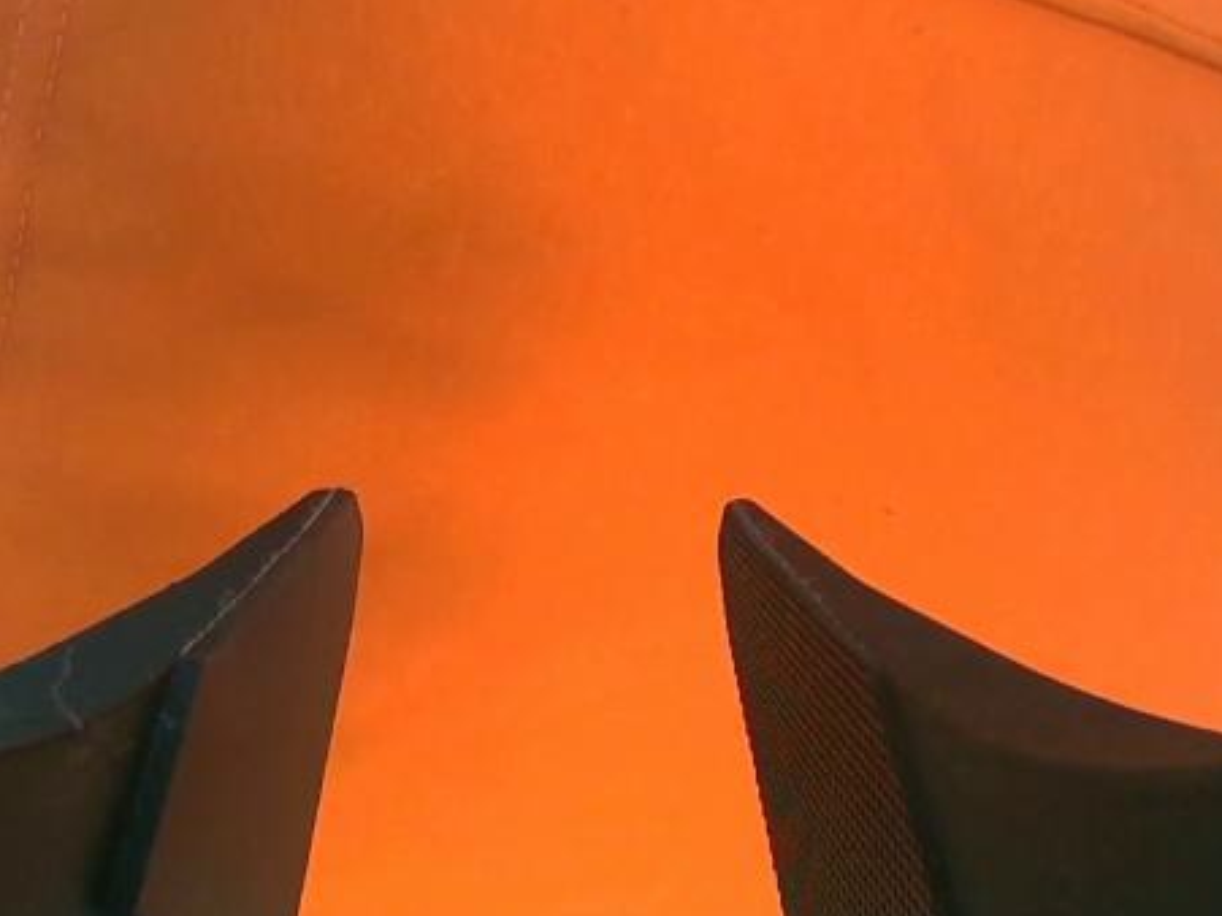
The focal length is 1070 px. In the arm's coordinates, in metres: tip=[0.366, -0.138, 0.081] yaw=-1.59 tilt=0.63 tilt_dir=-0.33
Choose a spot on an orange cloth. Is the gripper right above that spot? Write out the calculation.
Orange cloth: pixel (472, 136)
Spot straight below the gripper: (464, 397)
Gap right in the picture: about 0.002 m
Gap up in the picture: about 0.050 m
Picture right, in the arm's axes = (cos(yaw), sin(yaw)) = (cos(-1.59), sin(-1.59)) = (-0.019, -1.000)
Picture up, in the arm's axes = (-sin(yaw), cos(yaw)) = (1.000, -0.019)
Move = gap right * picture right + gap up * picture up = 0.002 * (-0.019, -1.000) + 0.050 * (1.000, -0.019) = (0.050, -0.003) m
New position = tip + move = (0.366, -0.138) + (0.050, -0.003) = (0.416, -0.141) m
Length of the move = sqrt(0.050^2 + (-0.003)^2) = 0.050 m
Lined up (within 0.02 m)? 0.050 >= 0.02, so no
